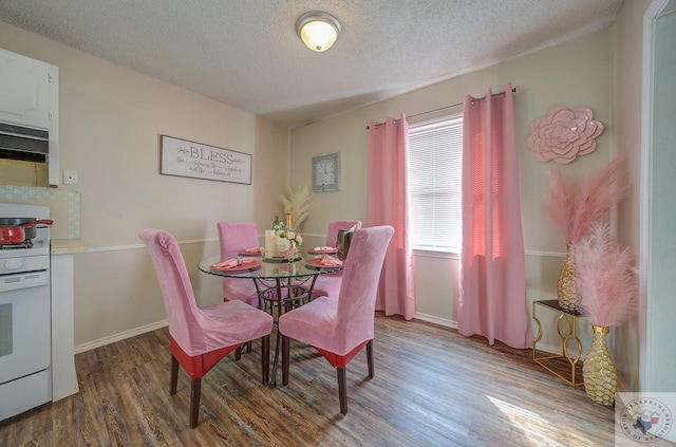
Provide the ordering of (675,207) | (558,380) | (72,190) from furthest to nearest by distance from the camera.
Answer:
1. (72,190)
2. (558,380)
3. (675,207)

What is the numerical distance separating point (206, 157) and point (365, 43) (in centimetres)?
211

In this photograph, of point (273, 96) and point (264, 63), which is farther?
point (273, 96)

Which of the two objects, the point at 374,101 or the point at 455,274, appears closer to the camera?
the point at 455,274

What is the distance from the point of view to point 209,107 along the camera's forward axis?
292 cm

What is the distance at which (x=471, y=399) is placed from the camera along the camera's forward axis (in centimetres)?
152

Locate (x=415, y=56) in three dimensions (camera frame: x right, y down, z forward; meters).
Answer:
(0.67, -1.45, 2.13)

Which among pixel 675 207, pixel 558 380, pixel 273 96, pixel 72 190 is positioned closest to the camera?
pixel 675 207

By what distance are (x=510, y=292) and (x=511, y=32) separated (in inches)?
80.6

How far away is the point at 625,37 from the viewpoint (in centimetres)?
158

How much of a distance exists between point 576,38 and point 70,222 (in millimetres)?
4286

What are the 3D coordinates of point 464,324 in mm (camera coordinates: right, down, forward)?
(1194, 959, 2320)

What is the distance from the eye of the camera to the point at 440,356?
200cm

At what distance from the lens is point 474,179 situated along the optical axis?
2301 mm

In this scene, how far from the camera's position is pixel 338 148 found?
131 inches

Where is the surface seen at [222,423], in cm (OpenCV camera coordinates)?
(-63, 109, 134)

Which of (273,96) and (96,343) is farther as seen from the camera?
(273,96)

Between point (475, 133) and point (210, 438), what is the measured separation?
2.92 meters

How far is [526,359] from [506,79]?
2.38 metres

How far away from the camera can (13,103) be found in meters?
1.60

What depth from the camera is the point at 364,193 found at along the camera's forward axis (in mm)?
3104

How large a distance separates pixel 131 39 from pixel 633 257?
3.79 m

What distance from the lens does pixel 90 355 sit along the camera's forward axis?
2010 mm
